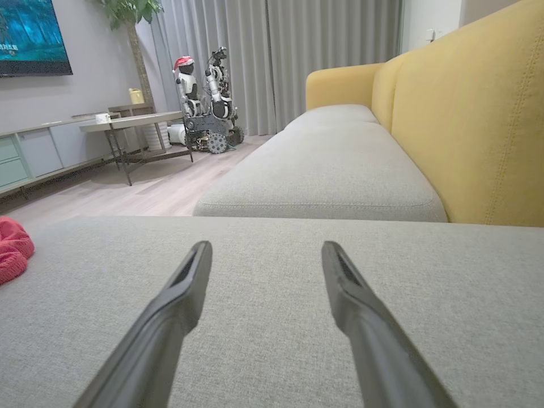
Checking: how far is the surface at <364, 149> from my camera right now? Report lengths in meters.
~0.880 m

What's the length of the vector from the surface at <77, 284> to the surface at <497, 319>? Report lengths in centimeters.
~41.1 cm

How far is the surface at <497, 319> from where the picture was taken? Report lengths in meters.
~0.211 m

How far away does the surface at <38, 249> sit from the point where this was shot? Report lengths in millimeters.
~414 mm

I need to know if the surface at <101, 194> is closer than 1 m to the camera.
Nope

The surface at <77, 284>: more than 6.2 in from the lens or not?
Yep

